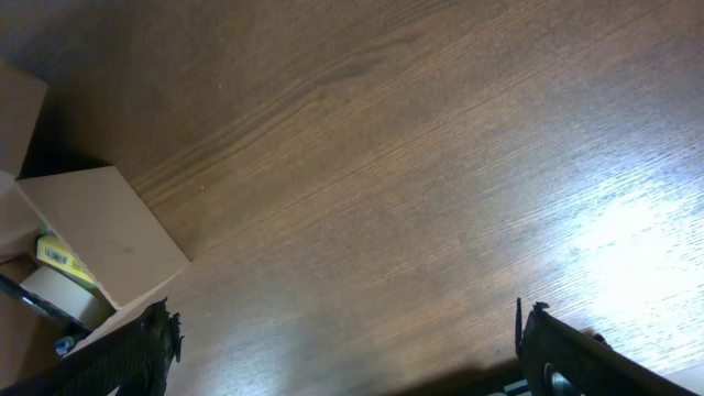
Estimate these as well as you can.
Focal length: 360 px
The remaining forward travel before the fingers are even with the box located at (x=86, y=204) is 21.9 cm.
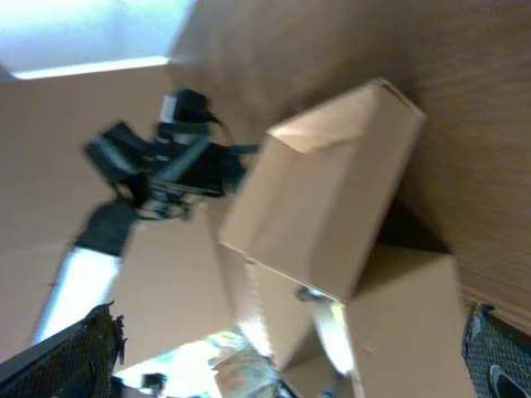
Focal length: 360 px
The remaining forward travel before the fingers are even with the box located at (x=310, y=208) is 21.0 cm.
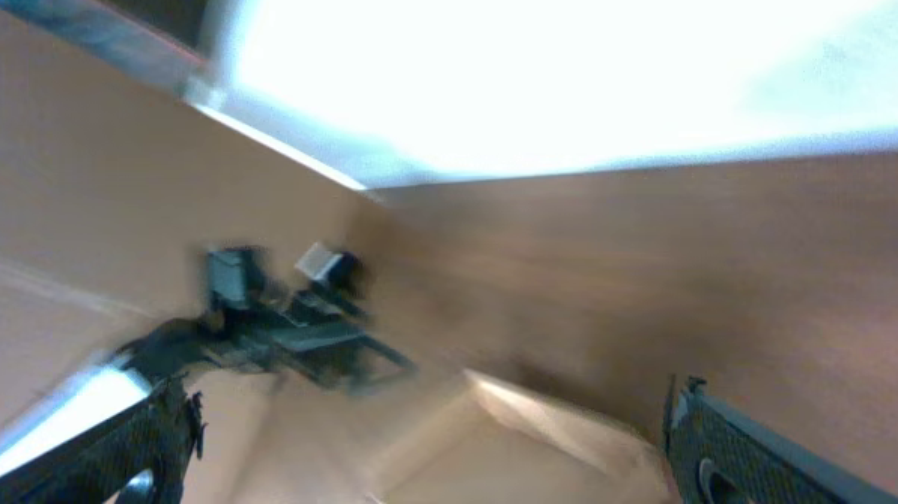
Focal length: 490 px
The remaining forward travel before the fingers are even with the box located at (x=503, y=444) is 24.0 cm.
